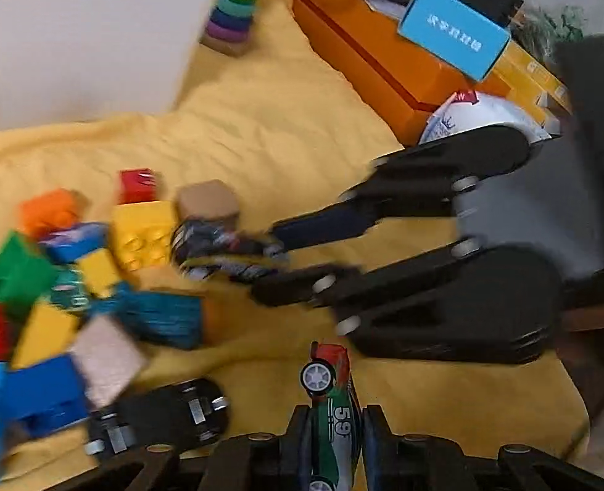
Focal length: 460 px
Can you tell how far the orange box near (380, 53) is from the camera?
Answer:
450 millimetres.
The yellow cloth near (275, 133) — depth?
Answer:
That's 356 millimetres.
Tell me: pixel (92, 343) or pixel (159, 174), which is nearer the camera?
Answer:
Pretty sure it's pixel (92, 343).
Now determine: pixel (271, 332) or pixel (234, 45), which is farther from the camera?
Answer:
It's pixel (234, 45).
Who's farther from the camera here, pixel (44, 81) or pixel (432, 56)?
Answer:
The farther one is pixel (432, 56).
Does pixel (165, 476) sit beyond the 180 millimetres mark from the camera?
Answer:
No.
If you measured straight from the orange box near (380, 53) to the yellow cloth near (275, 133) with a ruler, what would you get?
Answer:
Looks like 179 millimetres.
